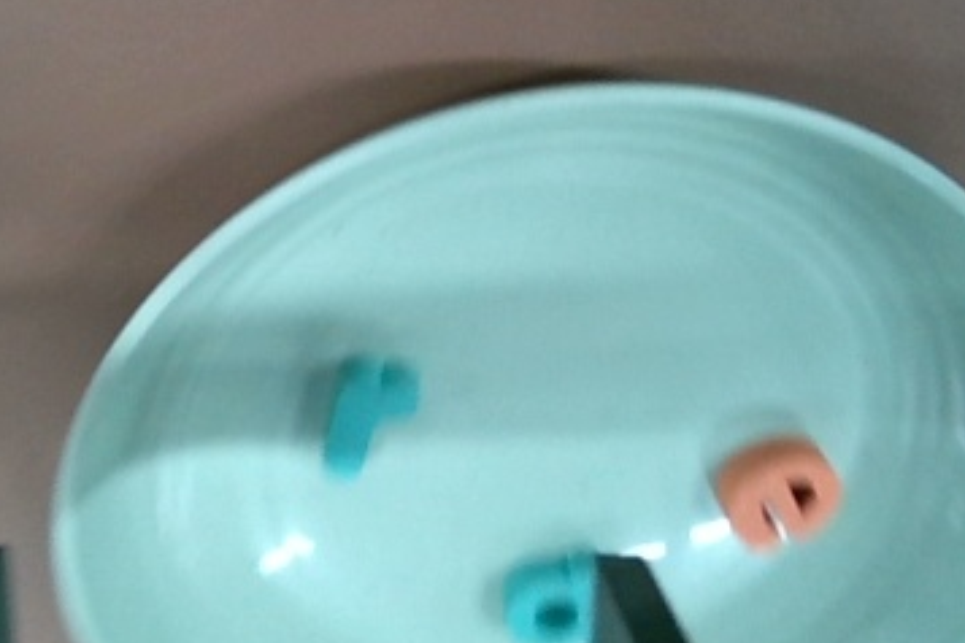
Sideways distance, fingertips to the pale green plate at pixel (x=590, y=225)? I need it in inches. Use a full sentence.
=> The off-center distance of the pale green plate at pixel (x=590, y=225) from the gripper centerline is 2.0 inches to the right.
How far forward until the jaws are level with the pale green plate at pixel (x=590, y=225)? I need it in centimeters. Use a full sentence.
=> Moving straight along its axis, the tool tip reaches the level of the pale green plate at pixel (x=590, y=225) after 4.1 centimeters.
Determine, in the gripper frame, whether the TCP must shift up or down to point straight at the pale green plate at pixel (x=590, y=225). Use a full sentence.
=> To aim directly at the pale green plate at pixel (x=590, y=225), the end effector must shift, in its own frame, up.
